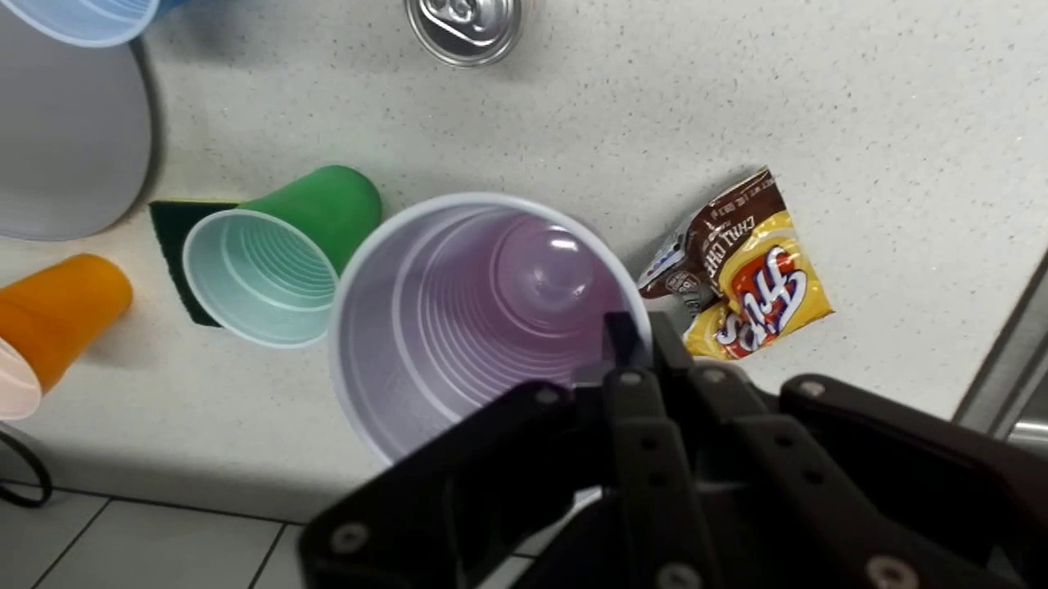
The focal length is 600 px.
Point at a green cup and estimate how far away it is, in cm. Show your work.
Location: (267, 252)
Endpoints: (233, 331), (312, 172)
Size in the image = √((312 - 233)² + (331 - 172)²) = 178 px
Real size ≈ 11.2 cm
Distance from the camera = focal length × real size / size in the image = 600 × 11.2 / 178 = 37.8 cm
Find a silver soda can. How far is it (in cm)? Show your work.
Location: (467, 29)
Endpoints: (416, 33), (520, 33)
Size in the image = 520 - 416 = 104 px
Real size ≈ 4.8 cm
Distance from the camera = focal length × real size / size in the image = 600 × 4.8 / 104 = 27.7 cm
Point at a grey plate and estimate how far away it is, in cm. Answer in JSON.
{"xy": [74, 103], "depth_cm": 42.9}
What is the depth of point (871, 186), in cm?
38.5
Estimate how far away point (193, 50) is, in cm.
40.2
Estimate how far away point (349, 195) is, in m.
0.396
